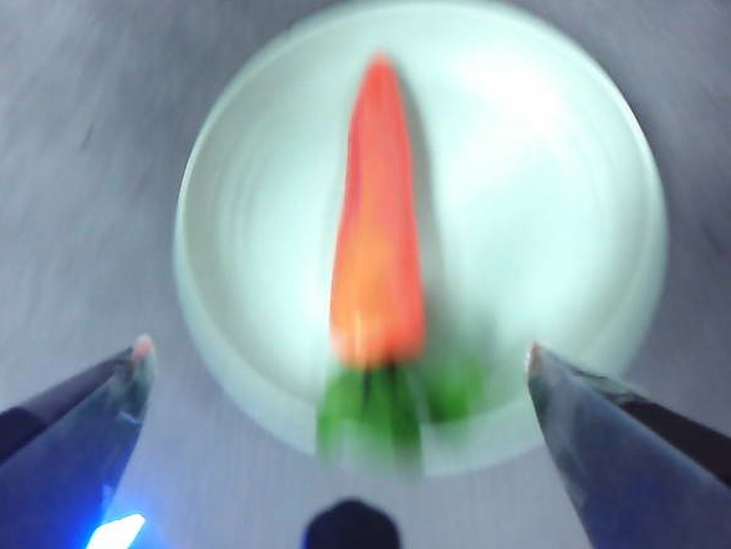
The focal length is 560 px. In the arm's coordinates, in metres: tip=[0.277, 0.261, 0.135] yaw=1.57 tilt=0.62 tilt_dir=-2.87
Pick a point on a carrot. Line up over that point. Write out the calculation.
Carrot: at (376, 294)
Where the gripper would land: (381, 365)
Gap right in the image ~ -0.001 m
Gap up in the image ~ 0.026 m
Image right, in the arm's axes = (cos(yaw), sin(yaw)) = (cos(1.57), sin(1.57)) = (0.001, 1.000)
Image up, in the arm's axes = (-sin(yaw), cos(yaw)) = (-1.000, 0.001)
Move = gap right * image right + gap up * image up = -0.001 * (0.001, 1.000) + 0.026 * (-1.000, 0.001) = (-0.026, -0.001) m
Target = tip + move = (0.277, 0.261) + (-0.026, -0.001) = (0.251, 0.260) m
Length of the move = sqrt((-0.026)**2 + (-0.001)**2) = 0.026 m
Already lined up (within 0.02 m)? 0.026 >= 0.02, so no
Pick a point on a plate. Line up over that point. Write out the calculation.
Plate: at (541, 206)
Where the gripper would land: (381, 365)
Gap right in the image ~ 0.066 m
Gap up in the image ~ 0.068 m
Image right, in the arm's axes = (cos(yaw), sin(yaw)) = (cos(1.57), sin(1.57)) = (0.001, 1.000)
Image up, in the arm's axes = (-sin(yaw), cos(yaw)) = (-1.000, 0.001)
Move = gap right * image right + gap up * image up = 0.066 * (0.001, 1.000) + 0.068 * (-1.000, 0.001) = (-0.068, 0.066) m
Target = tip + move = (0.277, 0.261) + (-0.068, 0.066) = (0.209, 0.327) m
Length of the move = sqrt((-0.068)**2 + 0.066**2) = 0.095 m
Already lined up (within 0.02 m)? 0.095 >= 0.02, so no
